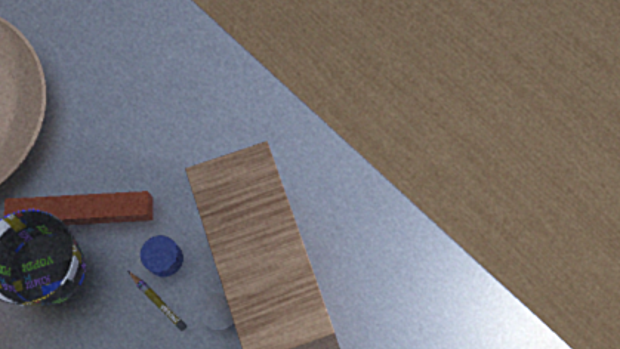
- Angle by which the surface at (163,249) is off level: 0 degrees
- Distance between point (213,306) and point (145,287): 9.3 cm
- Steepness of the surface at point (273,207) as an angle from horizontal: 0 degrees
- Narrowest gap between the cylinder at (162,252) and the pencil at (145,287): 1.2 cm
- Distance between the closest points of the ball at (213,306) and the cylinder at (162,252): 5.2 cm
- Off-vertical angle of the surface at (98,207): 90 degrees
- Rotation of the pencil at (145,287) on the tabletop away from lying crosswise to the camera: 45 degrees
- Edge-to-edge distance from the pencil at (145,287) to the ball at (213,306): 2.2 cm
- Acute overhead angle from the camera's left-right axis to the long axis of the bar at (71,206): 2 degrees
